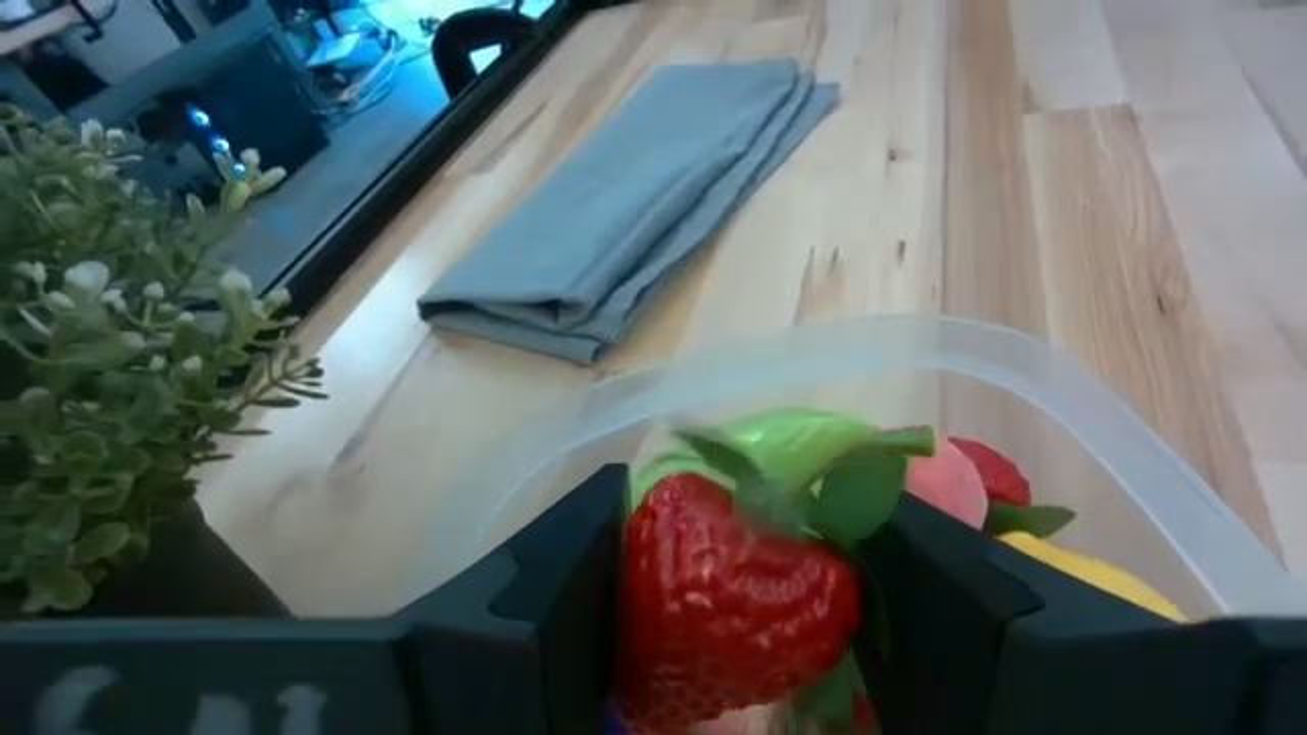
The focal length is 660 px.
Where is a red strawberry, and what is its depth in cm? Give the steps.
Position in the image: (742, 609)
Edge pixels: (622, 601), (859, 614)
Size in the image = √((859 − 622)² + (614 − 601)²) = 237 px
Real size ≈ 3.0 cm
Depth = focal length × real size / size in the image = 660 × 3.0 / 237 = 8.4 cm
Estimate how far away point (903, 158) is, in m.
0.323
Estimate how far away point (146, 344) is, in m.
0.118
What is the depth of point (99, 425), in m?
0.112
